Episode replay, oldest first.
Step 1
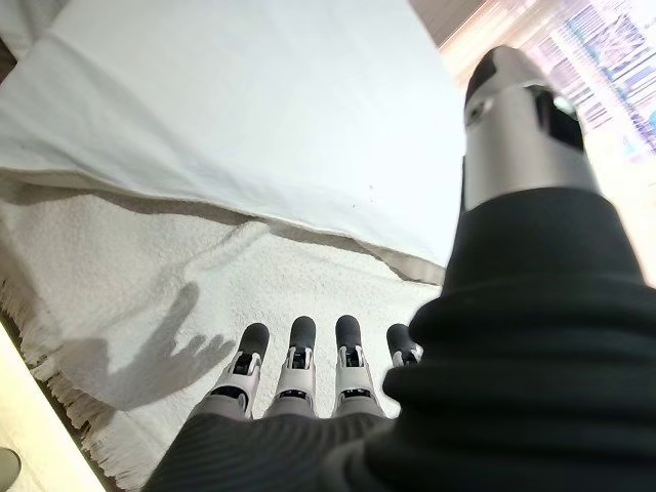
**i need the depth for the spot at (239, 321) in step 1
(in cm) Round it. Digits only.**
29

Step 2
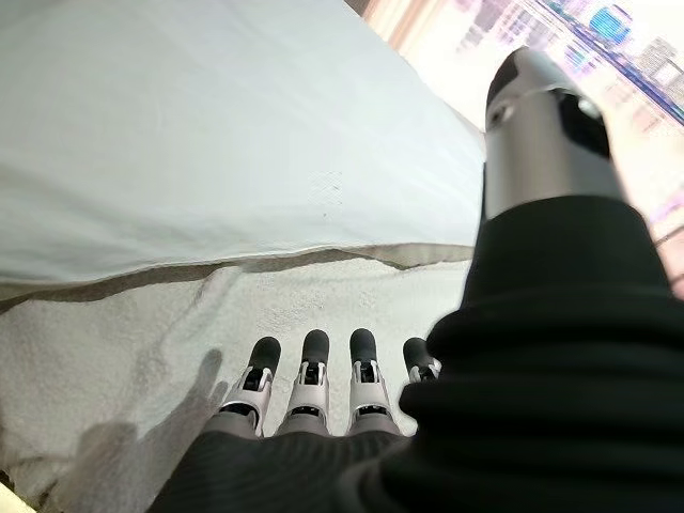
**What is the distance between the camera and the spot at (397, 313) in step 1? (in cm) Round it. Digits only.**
37

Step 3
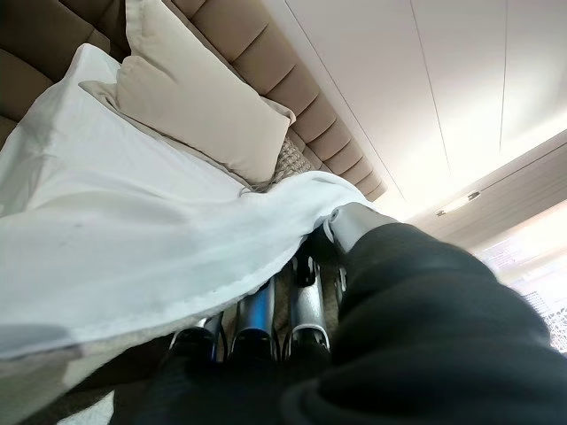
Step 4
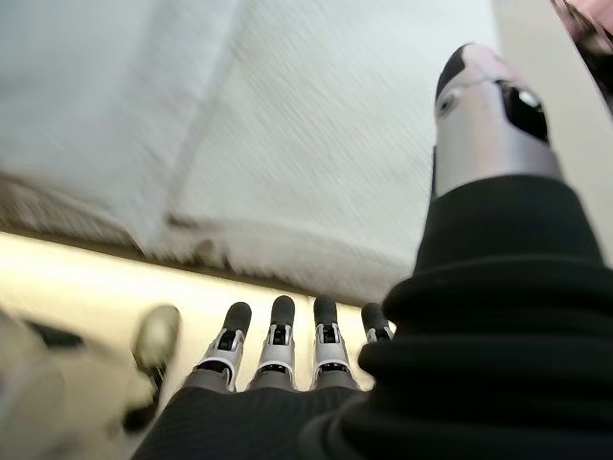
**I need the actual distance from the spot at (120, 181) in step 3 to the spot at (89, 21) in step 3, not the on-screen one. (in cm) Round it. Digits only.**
51

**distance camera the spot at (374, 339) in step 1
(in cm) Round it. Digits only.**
34

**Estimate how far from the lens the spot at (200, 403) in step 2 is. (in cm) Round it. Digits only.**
25

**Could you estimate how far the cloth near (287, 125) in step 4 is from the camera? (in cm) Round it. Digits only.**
27

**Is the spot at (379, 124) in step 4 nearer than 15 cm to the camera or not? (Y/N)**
N.

